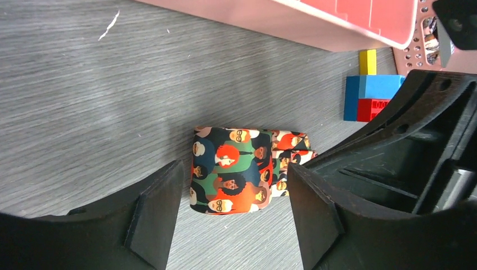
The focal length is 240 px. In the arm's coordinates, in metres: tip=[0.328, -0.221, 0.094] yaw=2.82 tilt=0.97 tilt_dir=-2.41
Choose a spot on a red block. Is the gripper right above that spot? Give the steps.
Red block: pixel (372, 106)
Where the gripper would land: (200, 156)
Gap right in the picture ≈ 0.251 m
Gap up in the picture ≈ 0.045 m
Picture right, in the arm's axes = (cos(yaw), sin(yaw)) = (cos(2.82), sin(2.82)) = (-0.949, 0.316)
Picture up, in the arm's axes = (-sin(yaw), cos(yaw)) = (-0.316, -0.949)
Move = gap right * picture right + gap up * picture up = 0.251 * (-0.949, 0.316) + 0.045 * (-0.316, -0.949) = (-0.252, 0.037) m
Target = tip + move = (0.328, -0.221) + (-0.252, 0.037) = (0.076, -0.184) m
Distance to move = sqrt((-0.252)^2 + 0.037^2) = 0.255 m
Lined up (within 0.02 m)? 0.255 >= 0.02, so no
